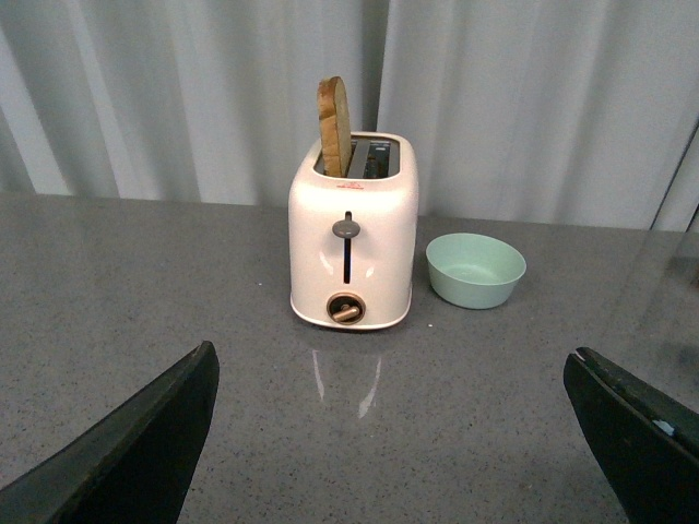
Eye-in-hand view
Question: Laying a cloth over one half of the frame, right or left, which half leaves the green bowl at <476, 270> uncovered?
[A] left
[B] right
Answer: [A] left

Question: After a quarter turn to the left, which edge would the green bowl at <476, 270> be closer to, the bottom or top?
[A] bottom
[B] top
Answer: [B] top

